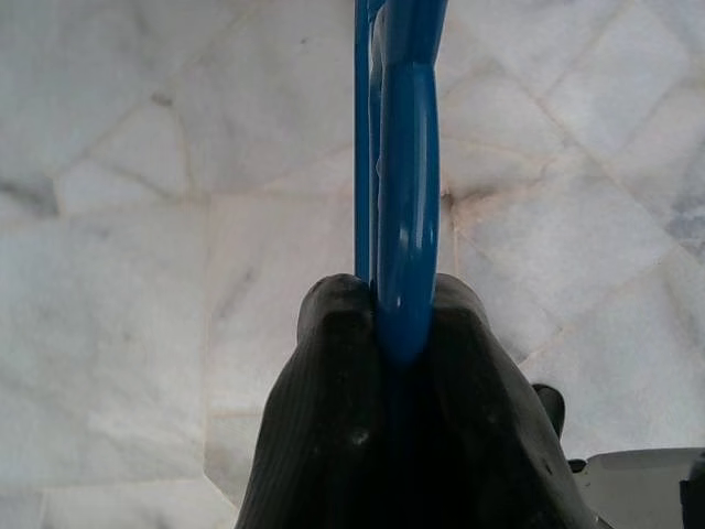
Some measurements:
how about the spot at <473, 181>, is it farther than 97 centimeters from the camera No.
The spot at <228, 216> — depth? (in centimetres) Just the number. 66.3
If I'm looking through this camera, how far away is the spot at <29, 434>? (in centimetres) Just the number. 63.0
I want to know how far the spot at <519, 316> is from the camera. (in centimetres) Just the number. 64.8
